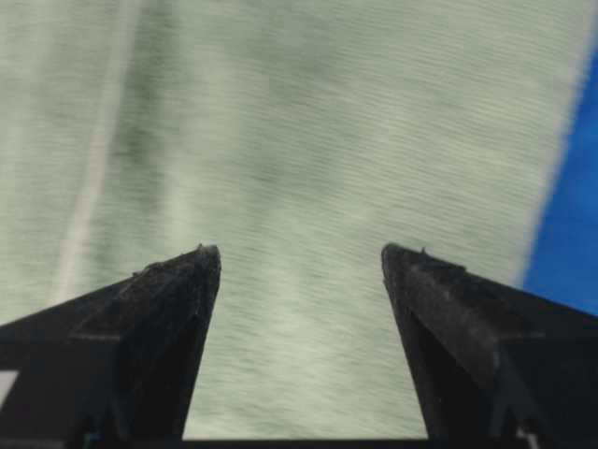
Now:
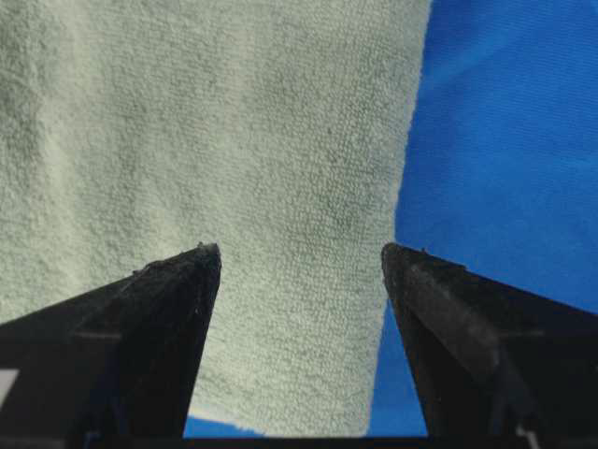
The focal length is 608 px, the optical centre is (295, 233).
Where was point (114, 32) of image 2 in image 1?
[255, 89]
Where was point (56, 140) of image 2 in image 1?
[185, 193]
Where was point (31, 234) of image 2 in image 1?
hidden
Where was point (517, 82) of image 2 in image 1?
out of view
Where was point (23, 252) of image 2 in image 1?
hidden
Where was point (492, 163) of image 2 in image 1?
out of view
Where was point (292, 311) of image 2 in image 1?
hidden
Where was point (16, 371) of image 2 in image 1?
on the gripper
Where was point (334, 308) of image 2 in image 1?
hidden
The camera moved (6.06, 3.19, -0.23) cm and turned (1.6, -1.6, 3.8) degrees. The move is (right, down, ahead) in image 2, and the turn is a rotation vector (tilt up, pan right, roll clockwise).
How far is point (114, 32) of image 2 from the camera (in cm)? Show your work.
In image 1: (255, 89)
Lens distortion: small
With the camera's turn undone = (255, 89) rotated by (-1.6, 1.6, -3.8) degrees = (263, 109)
Parallax in x = 263 - 114 = 149 px
Pixels from centre = 263 - 295 = -32 px
Depth = (focal length * move right - pixels from centre * move ahead) / parallax = (608 * 6.06 - (-32) * (-0.23)) / 149 = (3684.48 - 7.36) / 149 = 3677.12 / 149 = 24.7 cm
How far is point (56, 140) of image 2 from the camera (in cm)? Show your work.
In image 1: (185, 193)
Lens distortion: small
With the camera's turn undone = (185, 193) rotated by (-1.6, 1.6, -3.8) degrees = (201, 217)
Parallax in x = 201 - 56 = 145 px
Pixels from centre = 201 - 295 = -94 px
Depth = (focal length * move right - pixels from centre * move ahead) / parallax = (608 * 6.06 - (-94) * (-0.23)) / 145 = (3684.48 - 21.62) / 145 = 3662.86 / 145 = 25.3 cm
